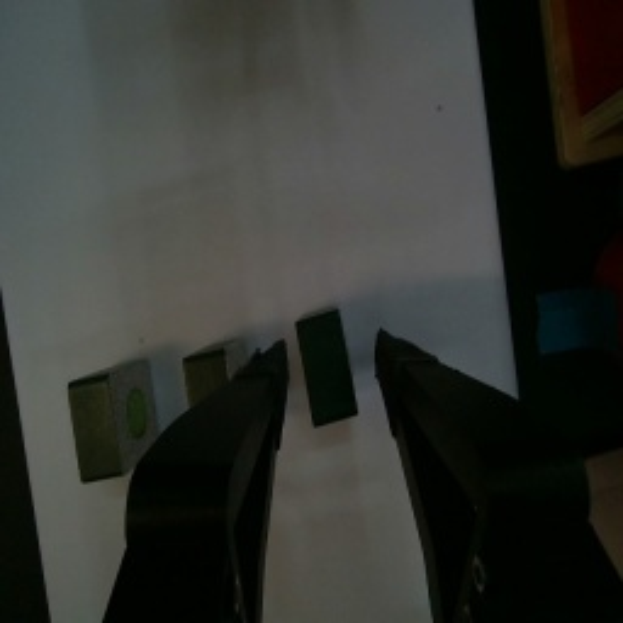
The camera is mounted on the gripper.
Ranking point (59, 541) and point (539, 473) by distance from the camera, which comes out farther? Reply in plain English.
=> My answer is point (59, 541).
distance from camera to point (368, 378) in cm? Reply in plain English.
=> 20.4 centimeters.
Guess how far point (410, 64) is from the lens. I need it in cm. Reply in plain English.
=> I'd say 20.0 centimeters.
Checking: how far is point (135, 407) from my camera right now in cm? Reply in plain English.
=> Its depth is about 19.2 centimeters.
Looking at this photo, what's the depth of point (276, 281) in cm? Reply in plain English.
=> Depth: 20.6 centimeters.
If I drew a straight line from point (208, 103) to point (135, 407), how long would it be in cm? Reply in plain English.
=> Around 12.7 centimeters, point to point.
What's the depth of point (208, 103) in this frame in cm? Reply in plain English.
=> 20.6 centimeters.
